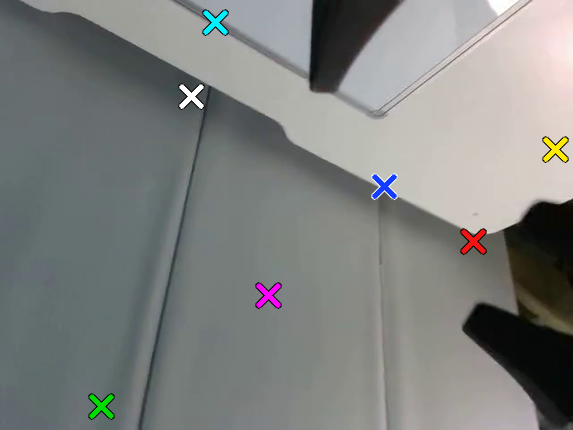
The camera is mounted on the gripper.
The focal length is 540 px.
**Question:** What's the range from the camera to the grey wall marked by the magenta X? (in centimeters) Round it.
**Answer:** Approximately 82 cm

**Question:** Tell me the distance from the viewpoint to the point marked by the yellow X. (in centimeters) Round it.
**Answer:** Approximately 88 cm

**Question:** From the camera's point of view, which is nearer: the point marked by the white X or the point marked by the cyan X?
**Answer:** The point marked by the cyan X

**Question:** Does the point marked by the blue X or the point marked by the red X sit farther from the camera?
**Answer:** The point marked by the red X

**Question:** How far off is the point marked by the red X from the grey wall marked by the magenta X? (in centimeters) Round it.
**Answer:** Approximately 58 cm

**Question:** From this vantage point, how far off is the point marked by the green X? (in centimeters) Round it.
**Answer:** Approximately 62 cm

